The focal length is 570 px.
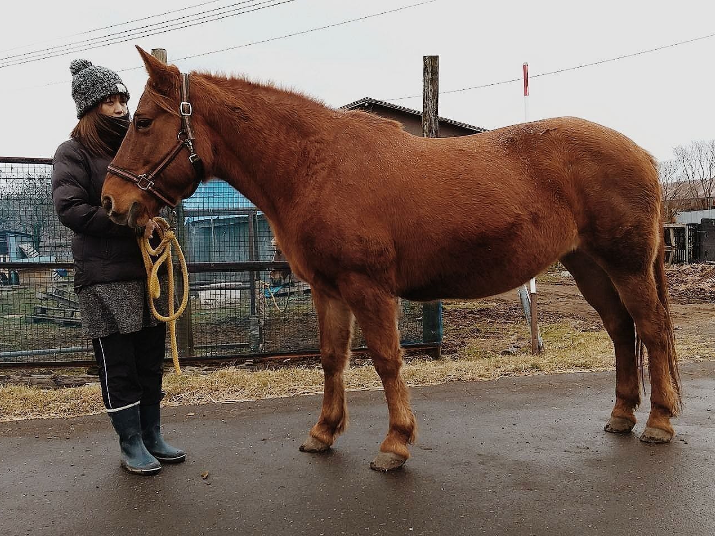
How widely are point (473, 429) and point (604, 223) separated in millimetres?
1586

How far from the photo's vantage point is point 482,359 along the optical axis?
6022mm

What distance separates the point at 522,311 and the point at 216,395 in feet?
22.1

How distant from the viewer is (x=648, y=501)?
9.10 feet

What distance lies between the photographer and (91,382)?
18.3ft

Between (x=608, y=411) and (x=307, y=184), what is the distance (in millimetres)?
2804

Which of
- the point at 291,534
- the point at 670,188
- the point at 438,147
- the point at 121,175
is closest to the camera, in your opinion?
the point at 291,534

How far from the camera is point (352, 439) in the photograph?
3.75 metres

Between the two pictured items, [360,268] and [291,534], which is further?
[360,268]

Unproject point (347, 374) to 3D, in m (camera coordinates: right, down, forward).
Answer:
(-0.09, 1.01, 5.42)

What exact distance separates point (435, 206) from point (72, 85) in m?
2.15

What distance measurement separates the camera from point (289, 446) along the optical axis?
11.9ft

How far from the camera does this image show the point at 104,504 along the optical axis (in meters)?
2.82

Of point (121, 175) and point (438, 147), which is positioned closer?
point (121, 175)

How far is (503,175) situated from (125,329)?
2384mm

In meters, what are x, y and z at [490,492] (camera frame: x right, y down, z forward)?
(0.67, 1.13, 2.89)

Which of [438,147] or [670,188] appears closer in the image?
[438,147]

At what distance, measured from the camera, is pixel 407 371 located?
5.41 metres

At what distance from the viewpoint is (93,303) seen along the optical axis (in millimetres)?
3199

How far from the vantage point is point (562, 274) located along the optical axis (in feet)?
60.8

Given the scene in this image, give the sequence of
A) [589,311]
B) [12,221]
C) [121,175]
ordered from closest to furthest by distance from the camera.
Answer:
[121,175], [12,221], [589,311]

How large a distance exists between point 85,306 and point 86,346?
2.74m

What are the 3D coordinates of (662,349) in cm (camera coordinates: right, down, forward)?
(198, 53, 376)
